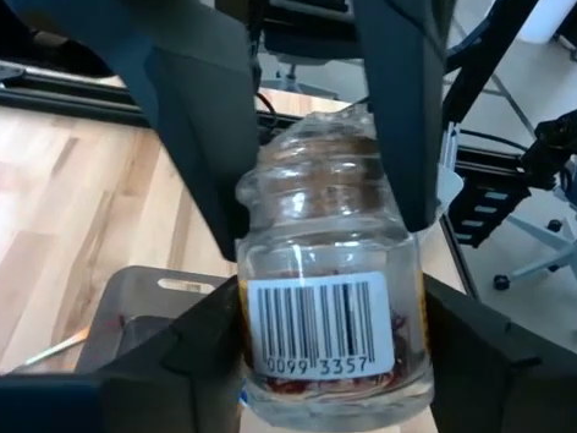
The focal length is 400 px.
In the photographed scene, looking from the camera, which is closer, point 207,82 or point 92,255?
point 207,82

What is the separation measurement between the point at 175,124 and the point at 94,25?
0.027 metres

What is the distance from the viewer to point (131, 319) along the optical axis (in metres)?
0.419

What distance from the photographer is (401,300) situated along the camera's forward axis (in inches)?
2.96

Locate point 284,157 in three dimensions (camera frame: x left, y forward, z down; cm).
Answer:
(0.1, 8.5, -1.3)

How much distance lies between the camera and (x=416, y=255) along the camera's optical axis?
0.082m

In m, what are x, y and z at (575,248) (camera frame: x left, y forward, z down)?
(-1.255, 1.711, 0.142)

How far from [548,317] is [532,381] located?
195.9 cm

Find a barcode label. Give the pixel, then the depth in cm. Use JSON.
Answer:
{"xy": [330, 290], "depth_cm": 7.2}

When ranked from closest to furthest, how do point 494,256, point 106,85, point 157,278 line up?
point 157,278 → point 106,85 → point 494,256

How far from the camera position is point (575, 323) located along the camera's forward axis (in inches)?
65.47

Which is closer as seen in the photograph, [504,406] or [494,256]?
[504,406]

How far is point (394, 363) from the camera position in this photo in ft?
0.236

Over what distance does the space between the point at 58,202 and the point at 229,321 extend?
514 millimetres

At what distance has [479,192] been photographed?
75.9 cm

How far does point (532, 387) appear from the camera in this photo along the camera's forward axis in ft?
0.179

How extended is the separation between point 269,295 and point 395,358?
0.026 meters

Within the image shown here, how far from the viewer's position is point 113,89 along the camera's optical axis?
2.161 ft
